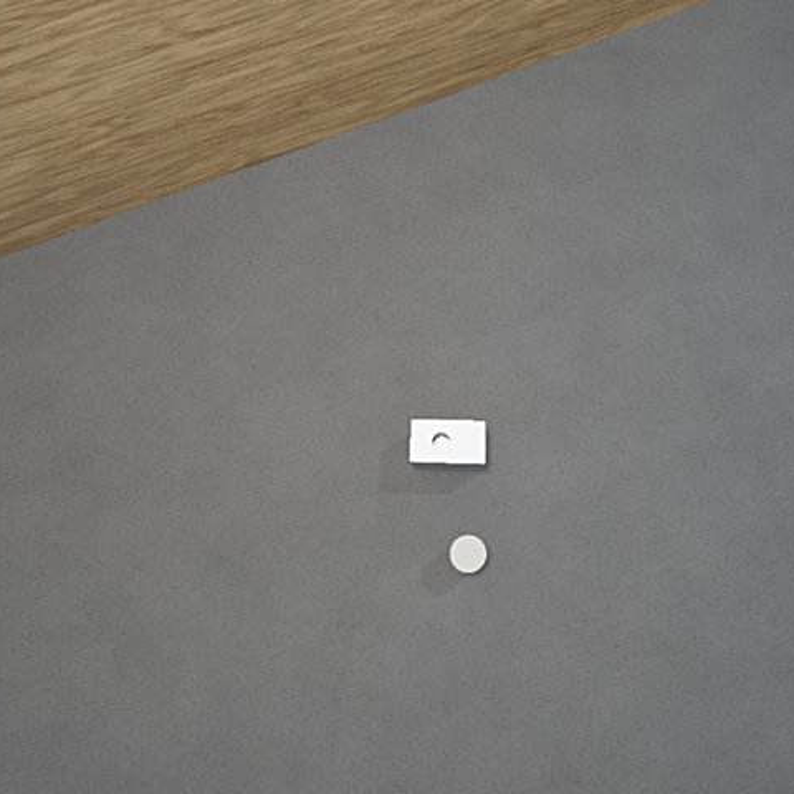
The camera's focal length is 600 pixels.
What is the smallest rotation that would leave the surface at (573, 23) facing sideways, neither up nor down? About 0 deg.
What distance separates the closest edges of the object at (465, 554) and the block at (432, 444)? About 60 millimeters.
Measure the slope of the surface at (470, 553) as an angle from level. About 0 deg.
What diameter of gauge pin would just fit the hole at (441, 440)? About 17 millimeters.
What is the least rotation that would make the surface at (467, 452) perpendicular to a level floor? About 90 deg.
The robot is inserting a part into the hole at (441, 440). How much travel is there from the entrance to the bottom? About 28 millimeters.
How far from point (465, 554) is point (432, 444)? About 101 millimeters.
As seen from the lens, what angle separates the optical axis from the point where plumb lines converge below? About 16 deg.
